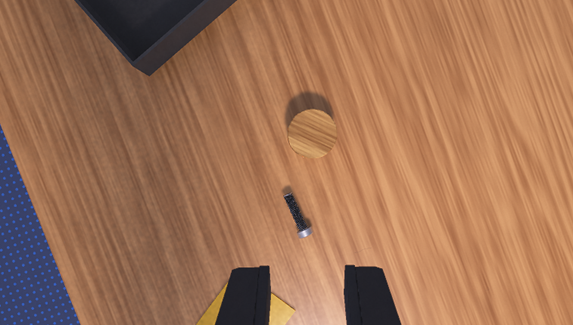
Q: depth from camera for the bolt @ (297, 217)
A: 39.9 cm
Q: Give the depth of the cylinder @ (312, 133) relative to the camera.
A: 38.4 cm
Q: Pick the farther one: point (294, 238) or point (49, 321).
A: Point (49, 321)
